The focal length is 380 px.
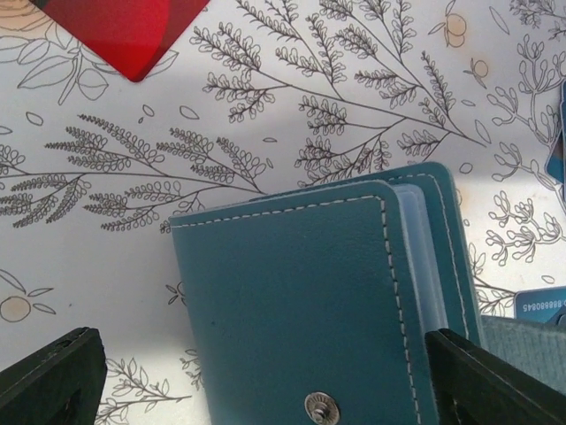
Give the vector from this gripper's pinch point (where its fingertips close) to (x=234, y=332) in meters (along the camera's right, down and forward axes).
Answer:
(-0.008, -0.002, 0.006)

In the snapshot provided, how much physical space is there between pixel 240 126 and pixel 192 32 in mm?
35

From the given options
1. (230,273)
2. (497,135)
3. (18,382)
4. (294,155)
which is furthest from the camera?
(497,135)

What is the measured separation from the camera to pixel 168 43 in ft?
0.408

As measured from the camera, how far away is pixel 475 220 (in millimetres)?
159

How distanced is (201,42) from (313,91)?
0.043m

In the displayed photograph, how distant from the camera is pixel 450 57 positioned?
6.19 inches

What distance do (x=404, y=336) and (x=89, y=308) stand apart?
9.3 cm

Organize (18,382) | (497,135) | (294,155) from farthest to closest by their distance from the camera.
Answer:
(497,135) → (294,155) → (18,382)

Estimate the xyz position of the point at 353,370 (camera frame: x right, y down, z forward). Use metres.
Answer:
(0.015, 0.035, 0.087)

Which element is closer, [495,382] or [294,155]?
[495,382]

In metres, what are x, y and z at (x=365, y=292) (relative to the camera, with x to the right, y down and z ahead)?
(0.017, 0.017, 0.083)

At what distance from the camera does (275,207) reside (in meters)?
0.090

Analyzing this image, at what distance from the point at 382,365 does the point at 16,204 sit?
11.2cm

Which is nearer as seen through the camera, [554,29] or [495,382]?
[495,382]

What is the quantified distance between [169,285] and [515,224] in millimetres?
141

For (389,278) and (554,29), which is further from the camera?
(554,29)

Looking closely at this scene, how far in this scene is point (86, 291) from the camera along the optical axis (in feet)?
0.382

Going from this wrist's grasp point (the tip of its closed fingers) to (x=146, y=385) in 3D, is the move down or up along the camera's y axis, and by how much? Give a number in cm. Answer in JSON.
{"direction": "down", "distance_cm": 2.2}

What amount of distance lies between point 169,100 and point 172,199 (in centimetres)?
3.3

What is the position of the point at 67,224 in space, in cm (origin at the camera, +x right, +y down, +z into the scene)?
(-6.8, 0.4, 11.5)

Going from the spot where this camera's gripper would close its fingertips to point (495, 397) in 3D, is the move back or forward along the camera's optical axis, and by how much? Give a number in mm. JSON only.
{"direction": "back", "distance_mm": 26}

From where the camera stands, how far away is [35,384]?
0.066m

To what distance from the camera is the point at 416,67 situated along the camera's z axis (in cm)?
15.2

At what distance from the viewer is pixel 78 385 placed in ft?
0.267

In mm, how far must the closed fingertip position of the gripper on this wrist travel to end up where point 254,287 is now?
16

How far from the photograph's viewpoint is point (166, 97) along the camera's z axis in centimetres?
12.4
